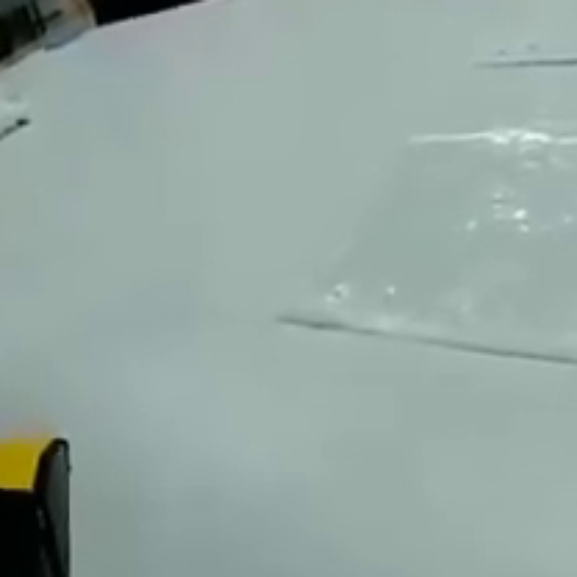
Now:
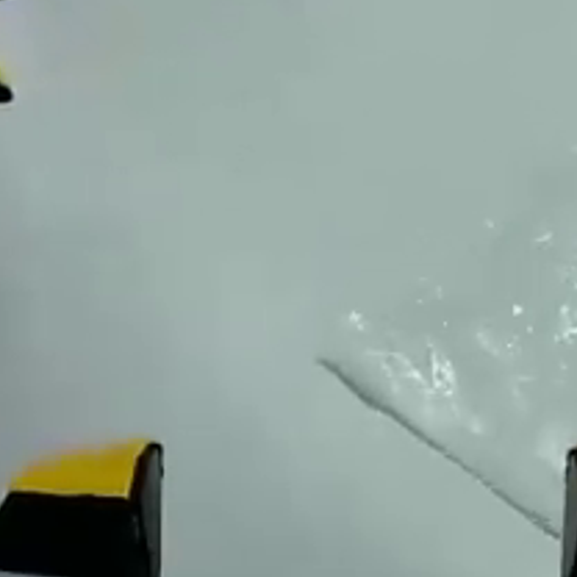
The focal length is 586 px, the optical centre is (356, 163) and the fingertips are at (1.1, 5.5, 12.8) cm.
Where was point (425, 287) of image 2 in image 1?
[333, 251]
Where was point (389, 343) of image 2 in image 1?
[327, 288]
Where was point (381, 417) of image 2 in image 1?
[338, 330]
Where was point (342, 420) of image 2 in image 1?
[314, 341]
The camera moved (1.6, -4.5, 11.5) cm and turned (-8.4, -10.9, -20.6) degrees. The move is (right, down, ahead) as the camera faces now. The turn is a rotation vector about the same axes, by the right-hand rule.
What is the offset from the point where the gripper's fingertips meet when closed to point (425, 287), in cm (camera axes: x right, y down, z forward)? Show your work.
Same point in image 1: (333, 251)
Lens distortion: small
Without the rotation = (333, 251) rotated by (8.4, 10.9, 20.6) degrees = (428, 173)
Disparity in y = 173 - 287 = -114 px
Pixels from centre = 173 - 163 = 10 px
Depth = (focal length · move down - pixels from centre · move ahead) / disparity = (586 · (-4.5) - 10 · 11.5) / (-114) = (-2637 - 115) / (-114) = -2752 / (-114) = 24.1 cm
Right of the camera = (x - centre x) · depth / focal length = (425 - 356) · 24.1 / 586 = 2.8 cm
Down from the camera = (y - centre y) · depth / focal length = (287 - 163) · 24.1 / 586 = 5.1 cm
From the fingertips = (right, down, depth) - fingertips = (2.8, 5.1, 24.1) - (1.1, 5.5, 12.8) = (1.7, -0.4, 11.3) cm
Would the fingertips close on that exact spot? no
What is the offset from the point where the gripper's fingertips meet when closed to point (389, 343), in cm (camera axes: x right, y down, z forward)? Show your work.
Same point in image 1: (327, 288)
Lens distortion: small
Without the rotation = (327, 288) rotated by (8.4, 10.9, 20.6) degrees = (410, 204)
Disparity in y = 204 - 343 = -139 px
Pixels from centre = 204 - 163 = 41 px
Depth = (focal length · move down - pixels from centre · move ahead) / disparity = (586 · (-4.5) - 41 · 11.5) / (-139) = (-2637 - 471.5) / (-139) = -3108.5 / (-139) = 22.4 cm
Right of the camera ≈ 1.3 cm
Down from the camera ≈ 7.2 cm
From the fingertips = (right, down, depth) - fingertips = (1.3, 7.2, 22.4) - (1.1, 5.5, 12.8) = (0.2, 1.7, 9.6) cm
Would the fingertips close on that exact spot? no
